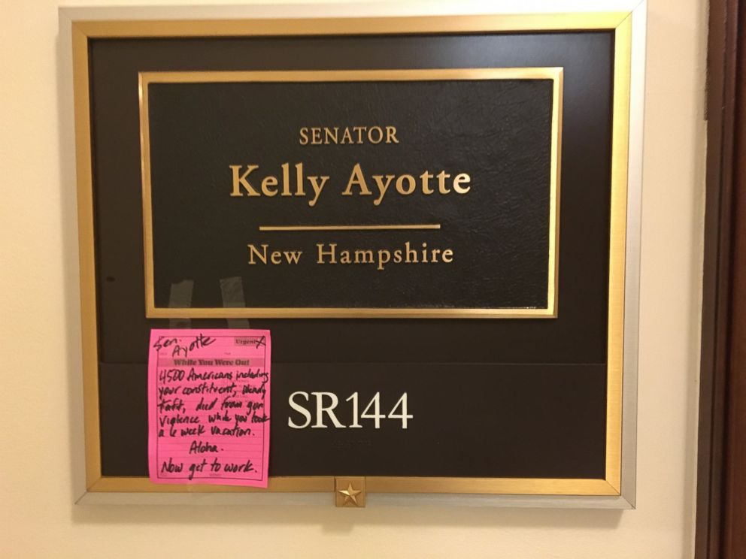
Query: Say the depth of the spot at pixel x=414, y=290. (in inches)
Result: 20.3 in
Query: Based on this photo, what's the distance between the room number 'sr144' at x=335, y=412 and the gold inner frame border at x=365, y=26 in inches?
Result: 12.1 in
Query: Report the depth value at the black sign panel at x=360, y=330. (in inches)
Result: 20.4 in
